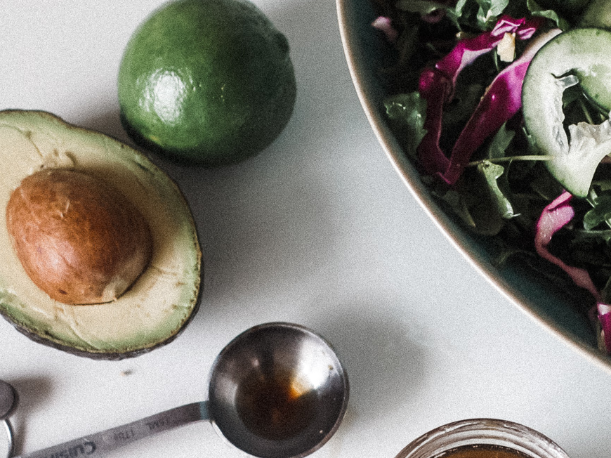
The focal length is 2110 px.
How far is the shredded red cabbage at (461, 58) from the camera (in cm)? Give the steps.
Edge pixels: (523, 18), (427, 171)
Physical size ≈ 5.4 cm
Apparent size = √((523 − 427)² + (171 − 18)²) = 181 px
Depth = focal length × physical size / apparent size = 2110 × 5.4 / 181 = 63.0 cm
